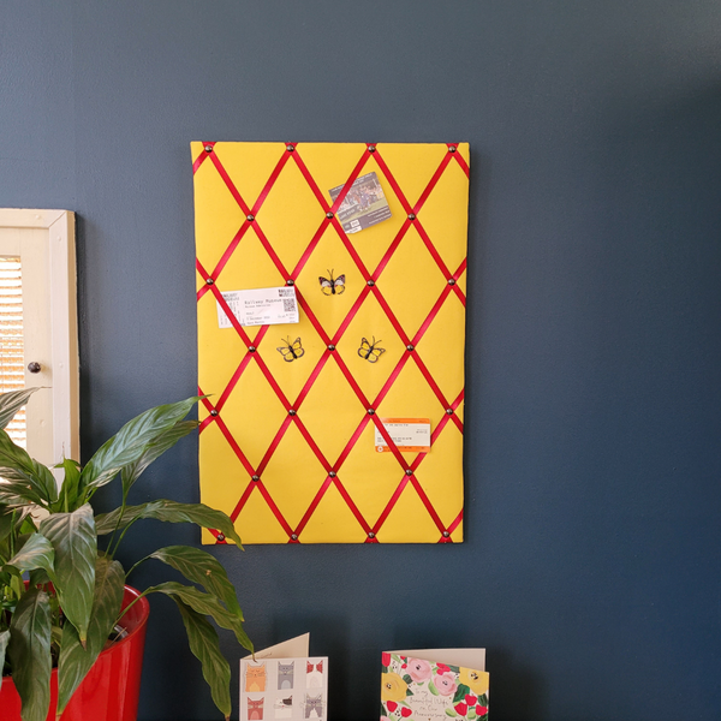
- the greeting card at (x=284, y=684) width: 13.0 cm
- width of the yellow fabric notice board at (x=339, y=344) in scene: 40.0 cm
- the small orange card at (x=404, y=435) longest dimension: 8.3 cm
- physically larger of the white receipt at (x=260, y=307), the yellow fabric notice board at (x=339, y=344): The yellow fabric notice board
